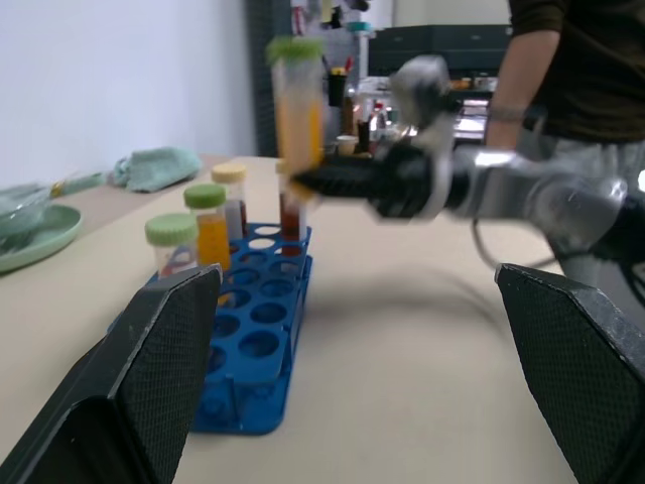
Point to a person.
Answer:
(578,71)

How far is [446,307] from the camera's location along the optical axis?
383 mm

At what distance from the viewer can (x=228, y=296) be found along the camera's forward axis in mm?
326

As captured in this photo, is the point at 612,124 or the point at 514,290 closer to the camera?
the point at 514,290

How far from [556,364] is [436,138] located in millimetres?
263

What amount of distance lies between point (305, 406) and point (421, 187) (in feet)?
0.599

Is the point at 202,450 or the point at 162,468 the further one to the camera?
the point at 202,450

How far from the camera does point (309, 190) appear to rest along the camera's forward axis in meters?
0.301

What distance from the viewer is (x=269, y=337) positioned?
0.900ft

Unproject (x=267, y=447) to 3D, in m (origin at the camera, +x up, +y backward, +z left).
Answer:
(-0.131, -0.256, 0.034)

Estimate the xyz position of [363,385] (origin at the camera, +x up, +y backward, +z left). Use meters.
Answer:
(-0.106, -0.300, -0.032)

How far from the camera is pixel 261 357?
0.252 meters

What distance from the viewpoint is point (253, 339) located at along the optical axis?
10.82 inches

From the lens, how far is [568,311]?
72 mm

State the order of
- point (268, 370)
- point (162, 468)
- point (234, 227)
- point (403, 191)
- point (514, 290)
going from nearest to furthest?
point (162, 468), point (514, 290), point (268, 370), point (403, 191), point (234, 227)

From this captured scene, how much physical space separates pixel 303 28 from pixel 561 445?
1432mm

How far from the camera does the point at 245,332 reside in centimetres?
27.4

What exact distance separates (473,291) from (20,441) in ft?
1.319
